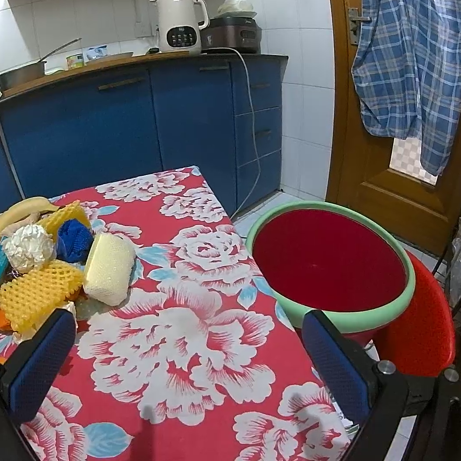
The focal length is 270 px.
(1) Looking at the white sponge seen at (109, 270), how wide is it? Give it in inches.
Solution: The white sponge seen at (109, 270): about 2.0 inches.
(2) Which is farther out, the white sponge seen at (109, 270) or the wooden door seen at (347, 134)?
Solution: The wooden door is farther.
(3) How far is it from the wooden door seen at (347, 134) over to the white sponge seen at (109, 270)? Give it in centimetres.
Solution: Approximately 122.5 centimetres.
